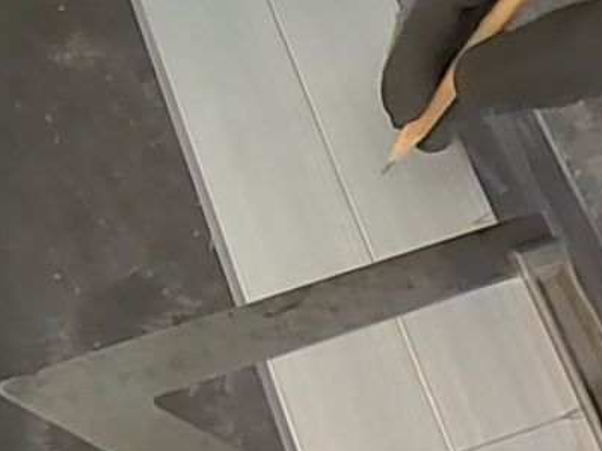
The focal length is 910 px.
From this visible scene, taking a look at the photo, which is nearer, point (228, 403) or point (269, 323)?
point (269, 323)

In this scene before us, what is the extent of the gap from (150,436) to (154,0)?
0.184m

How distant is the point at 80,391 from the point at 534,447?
160 millimetres

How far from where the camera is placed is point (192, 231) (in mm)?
1046

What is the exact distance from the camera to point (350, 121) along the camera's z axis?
37.2cm

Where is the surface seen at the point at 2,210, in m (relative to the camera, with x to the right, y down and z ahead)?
(-0.348, -0.017, 1.036)

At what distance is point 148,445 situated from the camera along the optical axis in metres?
0.319

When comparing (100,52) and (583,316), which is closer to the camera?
(583,316)

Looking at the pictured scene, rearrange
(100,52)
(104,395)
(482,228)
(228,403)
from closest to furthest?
1. (104,395)
2. (482,228)
3. (228,403)
4. (100,52)

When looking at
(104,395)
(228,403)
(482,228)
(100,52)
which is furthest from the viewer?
(100,52)

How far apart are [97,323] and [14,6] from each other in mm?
416

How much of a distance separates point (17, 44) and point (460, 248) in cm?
87.6

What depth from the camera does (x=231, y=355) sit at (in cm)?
33.1

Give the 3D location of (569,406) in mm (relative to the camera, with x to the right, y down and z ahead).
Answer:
(94, 63, 342)

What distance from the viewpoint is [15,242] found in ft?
3.363

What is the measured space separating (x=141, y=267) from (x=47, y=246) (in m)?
0.110

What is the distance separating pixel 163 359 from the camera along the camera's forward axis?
0.327 metres

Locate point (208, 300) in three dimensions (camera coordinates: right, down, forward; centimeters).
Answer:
(-10.4, 8.5, 103.2)

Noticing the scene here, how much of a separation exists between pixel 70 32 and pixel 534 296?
87.6cm

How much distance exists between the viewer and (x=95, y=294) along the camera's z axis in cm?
101.7

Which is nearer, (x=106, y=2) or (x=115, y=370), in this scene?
(x=115, y=370)

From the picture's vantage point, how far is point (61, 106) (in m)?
1.076

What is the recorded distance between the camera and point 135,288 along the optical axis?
102.6 cm
